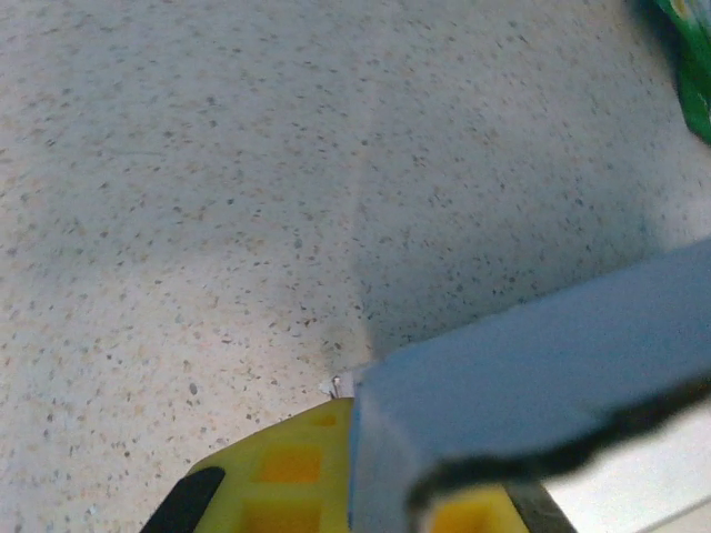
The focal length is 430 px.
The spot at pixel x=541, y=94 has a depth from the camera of 24 centimetres.
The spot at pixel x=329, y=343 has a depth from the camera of 21 centimetres.
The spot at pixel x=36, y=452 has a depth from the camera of 19 centimetres.
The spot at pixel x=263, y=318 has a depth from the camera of 21 centimetres.
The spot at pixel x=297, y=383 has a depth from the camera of 21 centimetres.
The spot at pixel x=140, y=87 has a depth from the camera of 21 centimetres.
